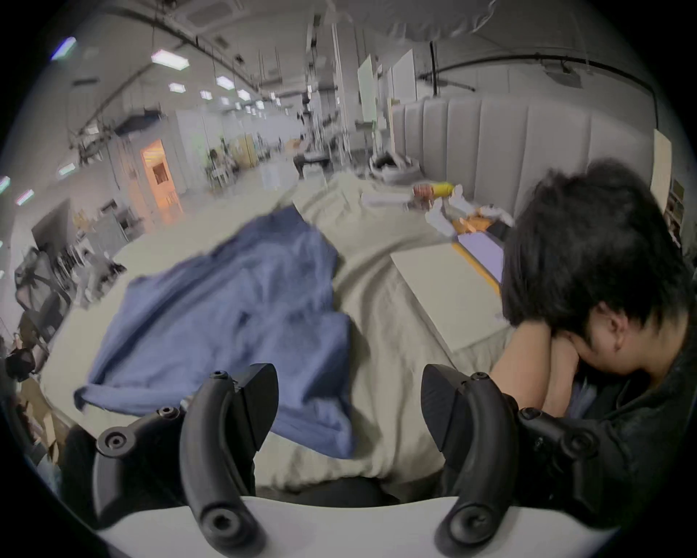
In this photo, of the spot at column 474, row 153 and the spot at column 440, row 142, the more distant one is the spot at column 440, row 142.
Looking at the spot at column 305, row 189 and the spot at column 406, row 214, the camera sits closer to the spot at column 406, row 214.
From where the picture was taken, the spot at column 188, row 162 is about 4.527 metres away.
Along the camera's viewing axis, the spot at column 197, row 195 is 4.406 metres out.
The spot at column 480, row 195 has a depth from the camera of 0.504 metres.
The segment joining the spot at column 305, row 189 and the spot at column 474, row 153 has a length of 0.654 metres.
